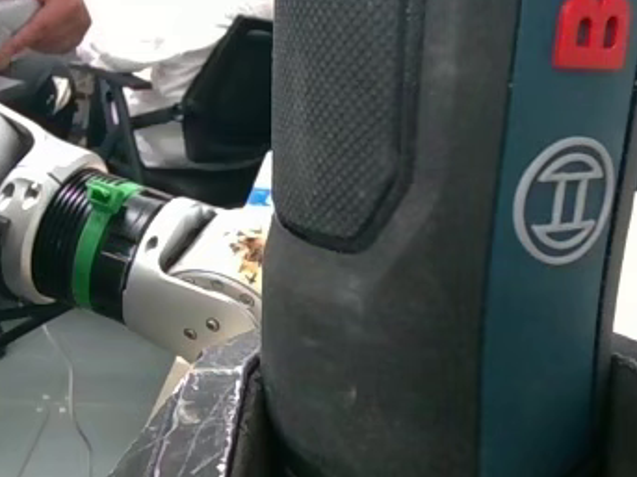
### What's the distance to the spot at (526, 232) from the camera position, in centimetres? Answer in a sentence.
The estimated depth of the spot at (526, 232) from the camera is 6 cm.

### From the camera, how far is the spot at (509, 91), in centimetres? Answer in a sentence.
The z-distance from the camera to the spot at (509, 91) is 6 cm.

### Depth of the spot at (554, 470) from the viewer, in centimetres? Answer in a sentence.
The distance between the lens and the spot at (554, 470) is 7 cm.

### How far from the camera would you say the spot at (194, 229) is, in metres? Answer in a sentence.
Relative to the camera, the spot at (194, 229) sits at a depth of 0.27 m.

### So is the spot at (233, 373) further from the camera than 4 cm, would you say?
Yep

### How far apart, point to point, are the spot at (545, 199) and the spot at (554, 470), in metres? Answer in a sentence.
The vector from the spot at (545, 199) to the spot at (554, 470) has a length of 0.03 m.

